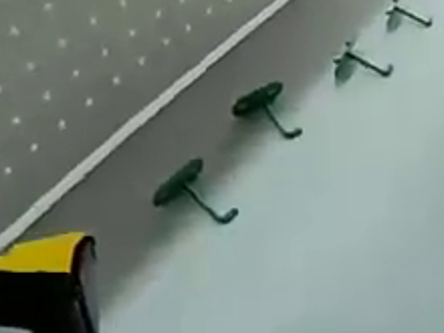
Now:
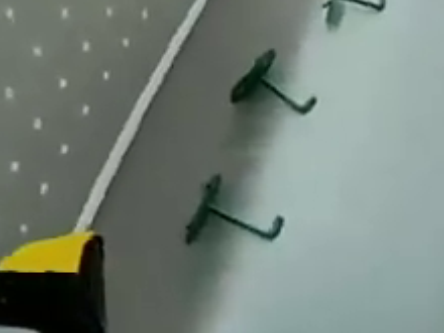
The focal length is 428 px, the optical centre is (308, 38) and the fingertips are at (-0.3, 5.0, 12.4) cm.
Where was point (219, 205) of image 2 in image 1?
[194, 186]
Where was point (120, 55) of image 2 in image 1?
[133, 69]
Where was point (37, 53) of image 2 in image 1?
[61, 44]
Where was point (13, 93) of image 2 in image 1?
[33, 67]
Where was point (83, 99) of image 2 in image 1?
[90, 93]
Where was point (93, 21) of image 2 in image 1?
[116, 36]
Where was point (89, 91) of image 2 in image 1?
[97, 88]
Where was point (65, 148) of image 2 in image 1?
[63, 124]
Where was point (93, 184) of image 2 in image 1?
[83, 160]
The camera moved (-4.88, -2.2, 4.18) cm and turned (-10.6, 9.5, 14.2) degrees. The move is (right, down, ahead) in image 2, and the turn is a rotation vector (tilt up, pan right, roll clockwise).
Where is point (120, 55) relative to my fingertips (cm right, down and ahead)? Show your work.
In image 1: (133, 69)
Lens distortion: too large to triangulate
Depth by eye ≈ 24.3 cm
Right of the camera ≈ -11.5 cm
Down from the camera ≈ 1.0 cm
Offset = (right, down, depth) - fingertips = (-11.5, 1.0, 24.3) - (-0.3, 5.0, 12.4) = (-11.2, -4.0, 11.9) cm
Between the fingers? no
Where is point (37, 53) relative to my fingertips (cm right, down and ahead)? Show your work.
In image 1: (61, 44)
Lens distortion: too large to triangulate
Depth by eye ≈ 17.6 cm
Right of the camera ≈ -13.0 cm
Down from the camera ≈ 0.7 cm
Offset = (right, down, depth) - fingertips = (-13.0, 0.7, 17.6) - (-0.3, 5.0, 12.4) = (-12.7, -4.3, 5.2) cm
Between the fingers? no
